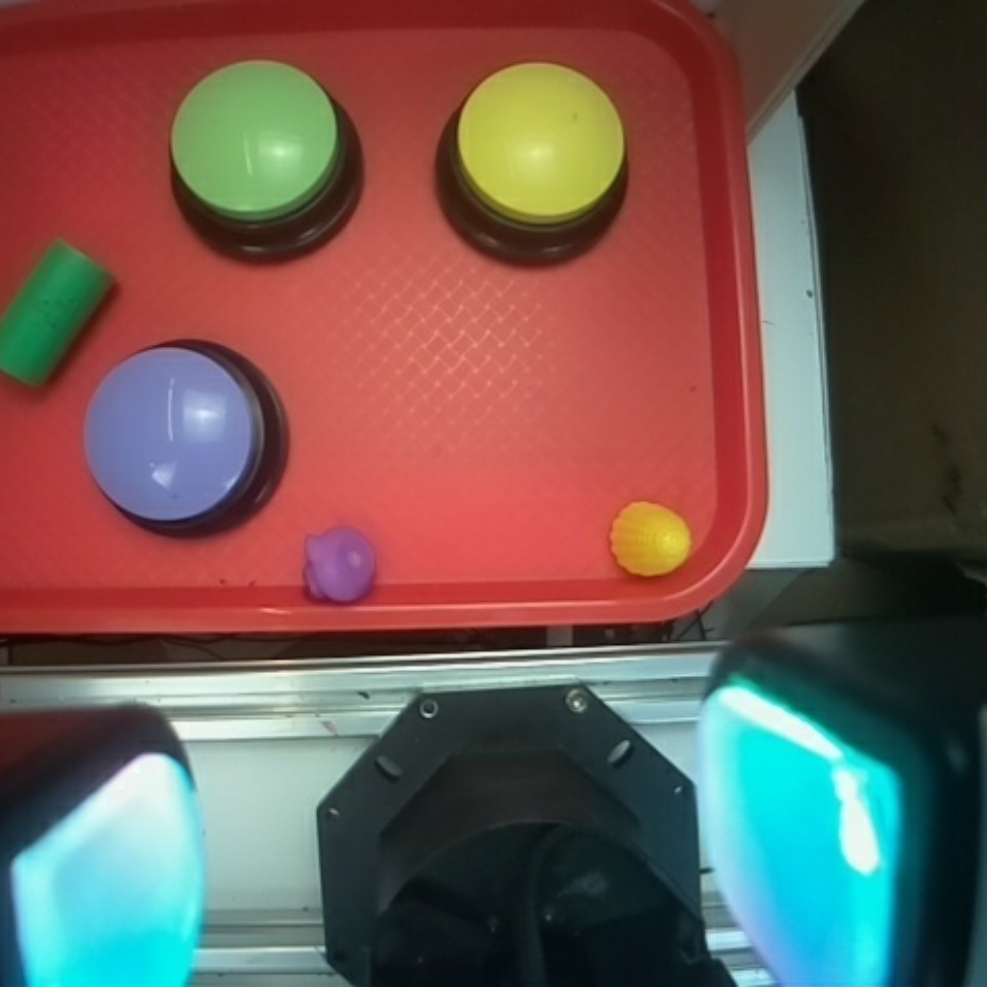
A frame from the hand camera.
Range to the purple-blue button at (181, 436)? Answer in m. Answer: 0.277 m
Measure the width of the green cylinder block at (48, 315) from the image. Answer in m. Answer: 0.030 m
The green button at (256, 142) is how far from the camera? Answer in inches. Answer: 10.9 in
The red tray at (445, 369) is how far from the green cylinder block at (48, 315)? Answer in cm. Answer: 17.5 cm
